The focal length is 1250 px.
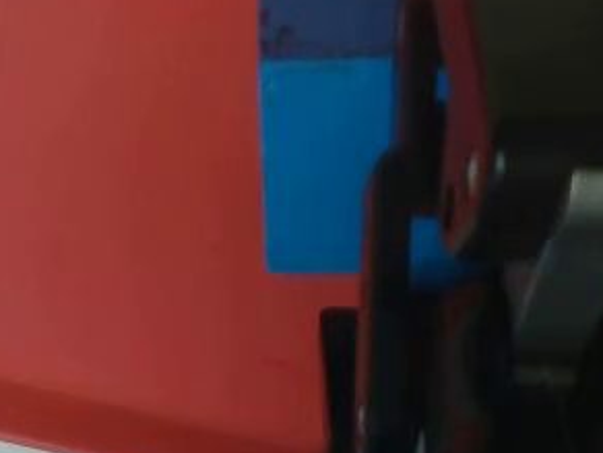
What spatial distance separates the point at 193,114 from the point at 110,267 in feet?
0.165

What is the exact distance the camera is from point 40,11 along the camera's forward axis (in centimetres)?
27.3

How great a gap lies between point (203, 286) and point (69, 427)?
2.31 inches

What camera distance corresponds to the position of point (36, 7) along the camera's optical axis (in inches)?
10.73

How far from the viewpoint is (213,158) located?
0.296 meters

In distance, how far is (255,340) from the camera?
330 mm

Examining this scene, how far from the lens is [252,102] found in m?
0.287

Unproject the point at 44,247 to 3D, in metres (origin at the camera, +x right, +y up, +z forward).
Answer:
(-0.064, -0.005, 0.311)

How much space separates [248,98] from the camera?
0.287 metres

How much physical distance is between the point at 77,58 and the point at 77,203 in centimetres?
3.9

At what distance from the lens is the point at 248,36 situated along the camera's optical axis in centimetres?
27.7

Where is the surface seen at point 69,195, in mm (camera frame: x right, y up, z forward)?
(-56, 8, 302)

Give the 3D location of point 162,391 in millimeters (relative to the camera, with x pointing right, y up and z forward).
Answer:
(-38, -45, 341)

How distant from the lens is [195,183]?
30.0 cm

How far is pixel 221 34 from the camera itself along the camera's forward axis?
0.909 feet

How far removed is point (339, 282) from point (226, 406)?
0.054m
